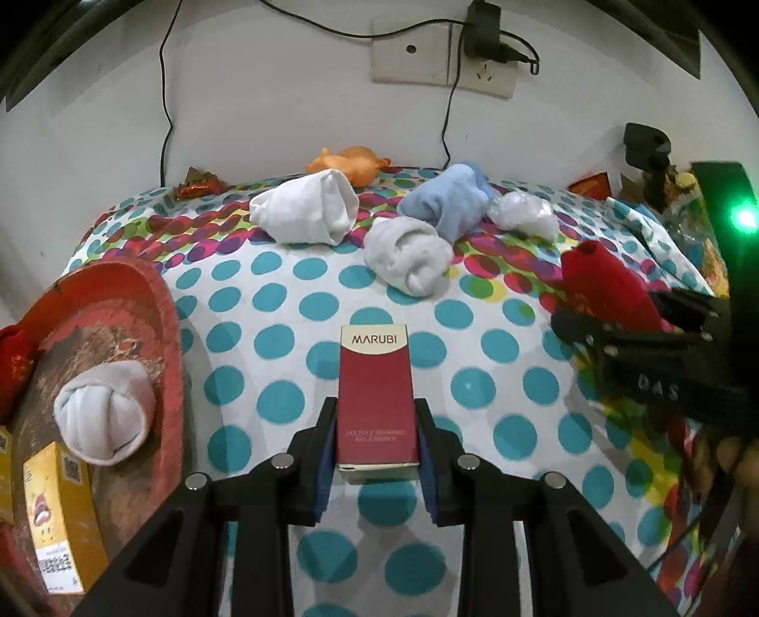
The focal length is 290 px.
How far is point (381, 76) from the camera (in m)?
0.23
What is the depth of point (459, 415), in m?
0.13
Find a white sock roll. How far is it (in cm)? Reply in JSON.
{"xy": [309, 213], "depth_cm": 18.4}
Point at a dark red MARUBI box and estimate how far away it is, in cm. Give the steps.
Position in the image: (374, 379)
Edge pixels: (338, 398), (413, 396)
Span in pixels = √((413 − 338)² + (398 − 396)²) = 75 px
Actual span ≈ 2.7 cm
Depth = focal length × actual span ÷ span in pixels = 290 × 2.7 ÷ 75 = 10.4 cm
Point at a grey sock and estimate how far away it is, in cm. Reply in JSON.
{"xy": [407, 256], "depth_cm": 16.7}
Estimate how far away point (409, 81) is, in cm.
23.5
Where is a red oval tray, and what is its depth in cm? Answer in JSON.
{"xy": [161, 303], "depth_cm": 12.4}
